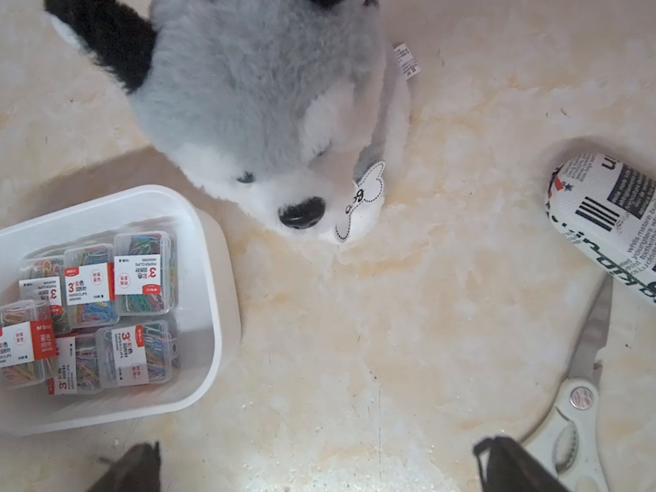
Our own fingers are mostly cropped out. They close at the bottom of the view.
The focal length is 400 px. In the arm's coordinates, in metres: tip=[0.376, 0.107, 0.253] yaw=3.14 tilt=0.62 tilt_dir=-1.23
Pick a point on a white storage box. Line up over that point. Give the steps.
White storage box: at (25, 410)
Where the gripper would land: (388, 350)
Offset right in the image ~ -0.323 m
Offset up in the image ~ -0.057 m
Image right, in the arm's axes = (cos(yaw), sin(yaw)) = (cos(3.14), sin(3.14)) = (-1.000, 0.002)
Image up, in the arm's axes = (-sin(yaw), cos(yaw)) = (-0.002, -1.000)
Move = offset right * image right + offset up * image up = -0.323 * (-1.000, 0.002) + (-0.057) * (-0.002, -1.000) = (0.323, 0.056) m
Goal = tip + move = (0.376, 0.107) + (0.323, 0.056) = (0.699, 0.163) m
Distance to move = sqrt(0.323**2 + 0.056**2) = 0.328 m
Lined up before the move (within 0.02 m)? 0.328 >= 0.02, so no
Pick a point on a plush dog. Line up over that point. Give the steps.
Plush dog: at (257, 71)
Where the gripper would land: (388, 350)
Offset right in the image ~ -0.029 m
Offset up in the image ~ 0.112 m
Image right, in the arm's axes = (cos(yaw), sin(yaw)) = (cos(3.14), sin(3.14)) = (-1.000, 0.002)
Image up, in the arm's axes = (-sin(yaw), cos(yaw)) = (-0.002, -1.000)
Move = offset right * image right + offset up * image up = -0.029 * (-1.000, 0.002) + 0.112 * (-0.002, -1.000) = (0.029, -0.112) m
Goal = tip + move = (0.376, 0.107) + (0.029, -0.112) = (0.405, -0.005) m
Distance to move = sqrt(0.029**2 + (-0.112)**2) = 0.116 m
Lined up before the move (within 0.02 m)? 0.116 >= 0.02, so no
